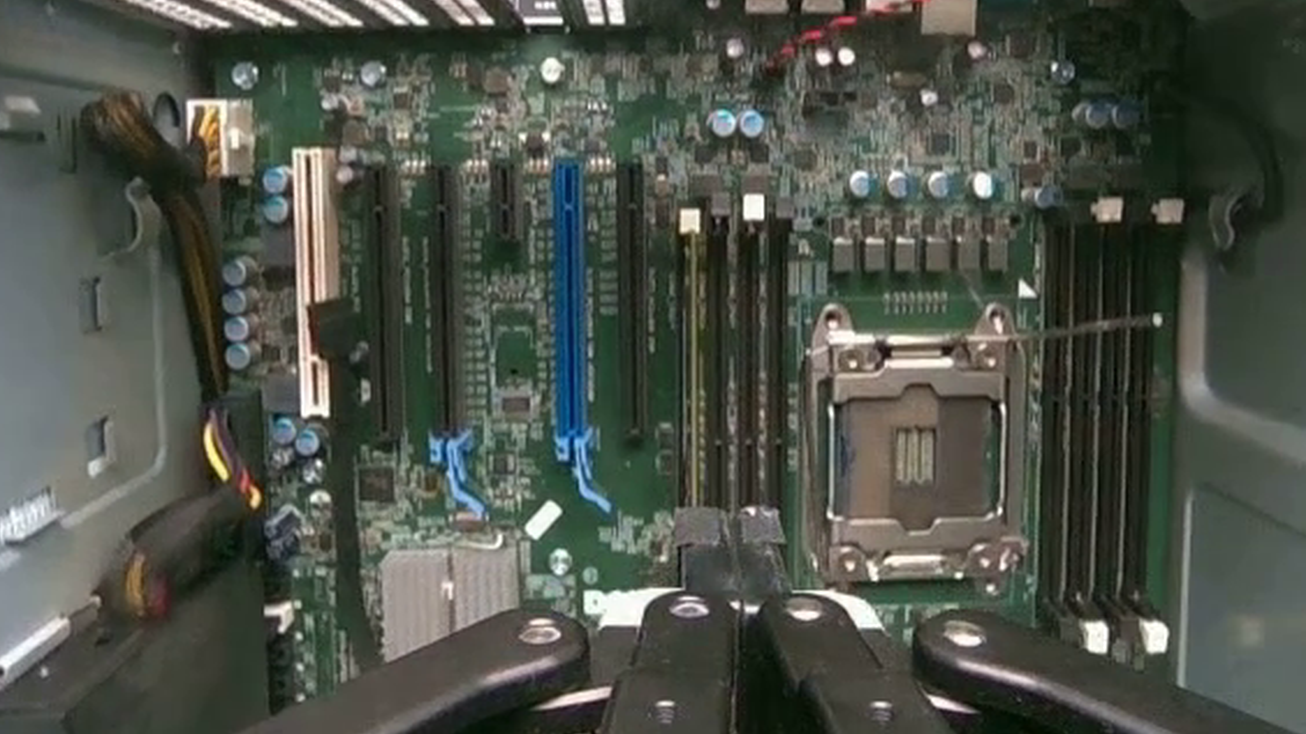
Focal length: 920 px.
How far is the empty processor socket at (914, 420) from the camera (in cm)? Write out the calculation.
Physical size ≈ 8.5 cm
Endpoints: (914, 334), (914, 580)
Apparent size = 580 - 334 = 246 px
Distance from the camera = focal length · physical size / apparent size = 920 · 8.5 / 246 = 31.8 cm
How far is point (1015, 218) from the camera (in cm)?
31.1
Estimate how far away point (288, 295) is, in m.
0.30
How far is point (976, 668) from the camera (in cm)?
9.5
